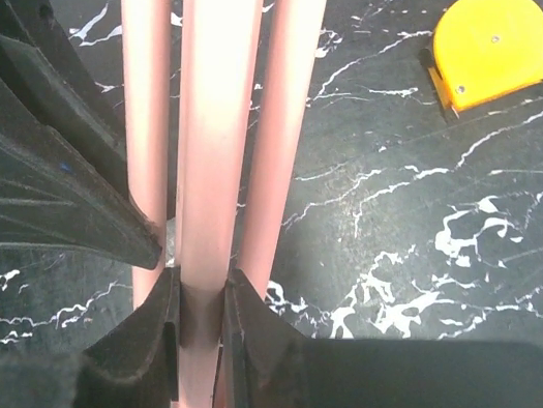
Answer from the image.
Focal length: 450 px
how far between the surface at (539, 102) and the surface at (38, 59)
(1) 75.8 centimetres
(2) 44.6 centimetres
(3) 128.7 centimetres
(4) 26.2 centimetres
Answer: 4
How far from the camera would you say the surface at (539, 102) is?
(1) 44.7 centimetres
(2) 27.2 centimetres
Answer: 2
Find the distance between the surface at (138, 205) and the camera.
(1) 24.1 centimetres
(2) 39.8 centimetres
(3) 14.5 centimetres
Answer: 3
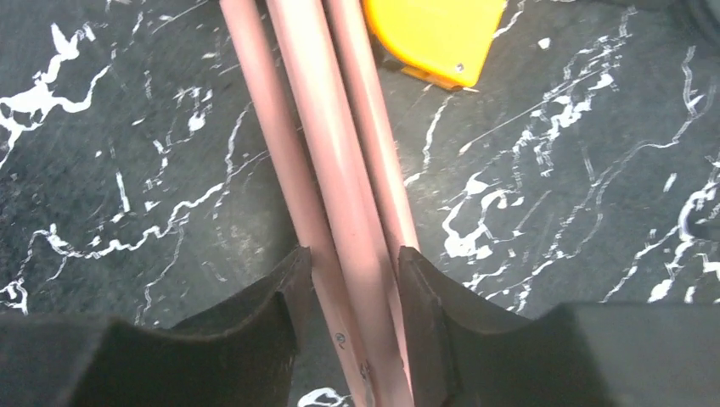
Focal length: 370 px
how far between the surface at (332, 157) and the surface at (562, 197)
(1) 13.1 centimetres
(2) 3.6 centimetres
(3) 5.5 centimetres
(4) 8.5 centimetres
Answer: 1
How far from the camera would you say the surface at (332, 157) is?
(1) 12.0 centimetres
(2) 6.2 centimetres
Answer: 1
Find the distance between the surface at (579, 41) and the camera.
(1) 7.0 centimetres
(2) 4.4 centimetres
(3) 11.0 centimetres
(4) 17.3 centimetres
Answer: 4
